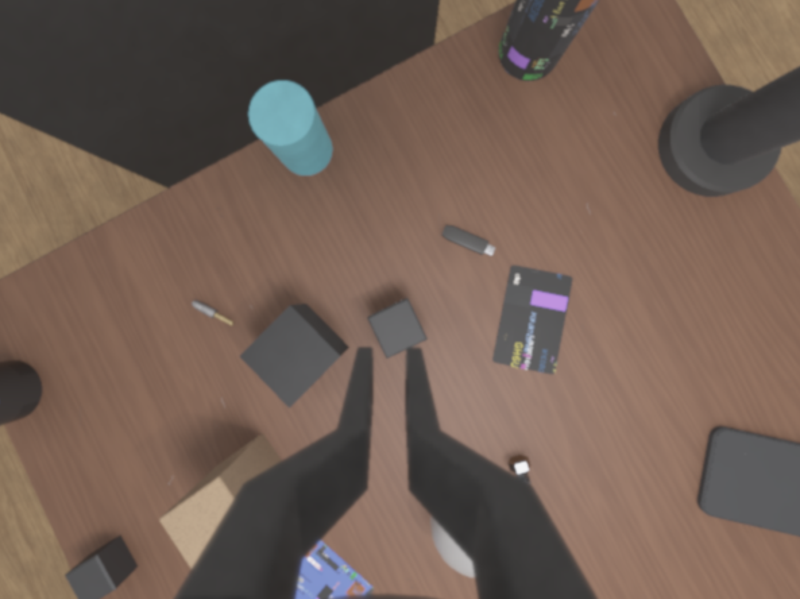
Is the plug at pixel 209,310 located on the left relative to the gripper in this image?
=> yes
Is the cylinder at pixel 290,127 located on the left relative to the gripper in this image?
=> yes
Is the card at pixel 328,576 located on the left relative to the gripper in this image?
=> yes
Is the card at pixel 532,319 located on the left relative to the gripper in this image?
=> no
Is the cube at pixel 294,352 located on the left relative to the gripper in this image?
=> yes
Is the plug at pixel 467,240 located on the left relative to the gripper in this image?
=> no
